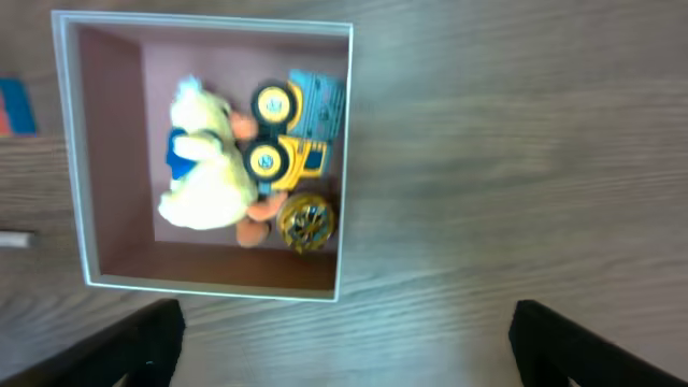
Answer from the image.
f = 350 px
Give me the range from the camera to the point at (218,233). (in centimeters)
34.6

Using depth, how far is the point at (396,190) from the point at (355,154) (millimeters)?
52

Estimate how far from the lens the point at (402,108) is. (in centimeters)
31.7

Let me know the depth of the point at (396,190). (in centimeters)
33.3

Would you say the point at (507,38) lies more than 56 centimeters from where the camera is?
Nope

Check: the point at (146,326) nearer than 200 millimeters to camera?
Yep

